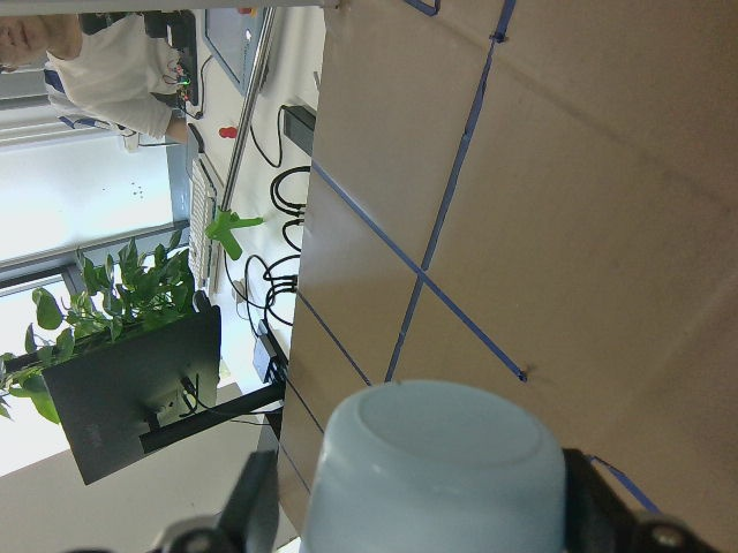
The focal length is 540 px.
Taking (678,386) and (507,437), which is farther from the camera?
(678,386)

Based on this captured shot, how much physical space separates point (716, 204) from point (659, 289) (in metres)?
0.071

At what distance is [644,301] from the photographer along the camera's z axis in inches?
15.00

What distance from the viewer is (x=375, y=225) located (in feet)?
2.075

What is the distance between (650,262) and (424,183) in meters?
0.234

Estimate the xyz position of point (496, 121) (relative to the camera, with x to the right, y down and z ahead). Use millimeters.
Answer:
(103, -128, 442)

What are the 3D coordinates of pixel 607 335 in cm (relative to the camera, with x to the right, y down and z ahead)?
(18.2, 4.6, 41.4)

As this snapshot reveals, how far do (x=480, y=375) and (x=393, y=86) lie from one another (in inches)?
12.00

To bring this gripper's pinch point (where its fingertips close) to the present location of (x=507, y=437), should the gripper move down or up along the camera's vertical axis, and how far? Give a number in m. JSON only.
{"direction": "up", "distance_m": 0.018}

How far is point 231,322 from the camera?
1.452 meters

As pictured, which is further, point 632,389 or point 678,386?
point 632,389

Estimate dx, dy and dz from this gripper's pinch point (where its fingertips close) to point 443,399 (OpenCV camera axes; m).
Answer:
(0.008, -0.024, -0.015)

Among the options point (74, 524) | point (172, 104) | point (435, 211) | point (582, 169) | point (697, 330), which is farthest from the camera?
point (74, 524)

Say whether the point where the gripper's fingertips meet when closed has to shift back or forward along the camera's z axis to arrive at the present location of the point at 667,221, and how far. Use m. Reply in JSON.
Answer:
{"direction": "forward", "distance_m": 0.191}

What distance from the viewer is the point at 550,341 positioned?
1.517 feet

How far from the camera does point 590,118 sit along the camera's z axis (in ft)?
1.225

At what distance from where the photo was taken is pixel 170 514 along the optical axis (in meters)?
2.277

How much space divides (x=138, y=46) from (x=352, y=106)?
1052mm

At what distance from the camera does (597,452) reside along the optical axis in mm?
456

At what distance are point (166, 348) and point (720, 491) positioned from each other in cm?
90.2

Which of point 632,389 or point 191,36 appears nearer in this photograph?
point 632,389

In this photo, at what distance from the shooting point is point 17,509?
2.184m

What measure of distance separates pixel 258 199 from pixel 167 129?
65.6 cm

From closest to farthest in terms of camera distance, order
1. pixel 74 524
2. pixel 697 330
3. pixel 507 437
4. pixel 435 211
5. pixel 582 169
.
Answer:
pixel 507 437, pixel 697 330, pixel 582 169, pixel 435 211, pixel 74 524

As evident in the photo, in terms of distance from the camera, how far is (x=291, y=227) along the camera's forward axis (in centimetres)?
92.3

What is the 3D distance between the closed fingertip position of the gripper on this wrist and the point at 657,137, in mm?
288

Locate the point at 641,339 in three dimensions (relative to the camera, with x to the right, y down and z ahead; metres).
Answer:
(0.197, 0.046, 0.391)
